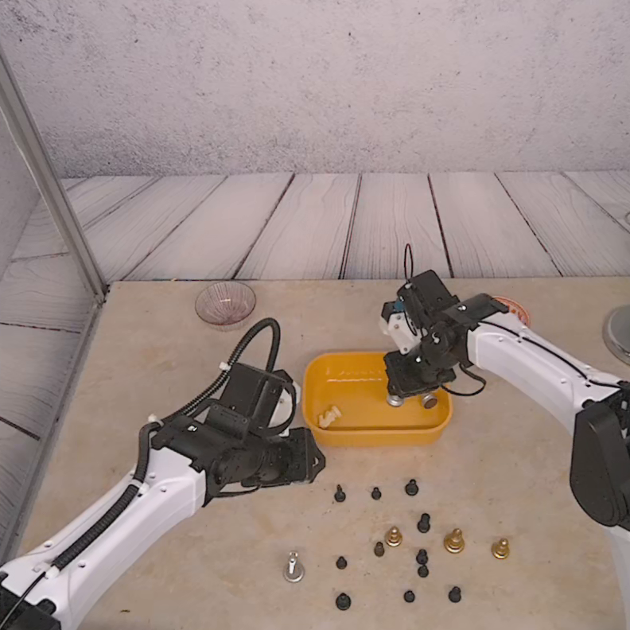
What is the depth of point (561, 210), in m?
1.148
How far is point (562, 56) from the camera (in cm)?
92.4
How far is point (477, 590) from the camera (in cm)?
84.7
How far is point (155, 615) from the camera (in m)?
0.827
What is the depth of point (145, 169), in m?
1.069
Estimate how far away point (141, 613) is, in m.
0.833
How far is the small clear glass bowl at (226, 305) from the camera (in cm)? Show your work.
True size ~ 11.8 cm
Edges: (196, 305), (257, 305)
Size in pixels = 257 - 196 = 61 px
Focal length ~ 600 px
Depth = focal length * true size / size in pixels = 600 * 11.8 / 61 = 116.1 cm
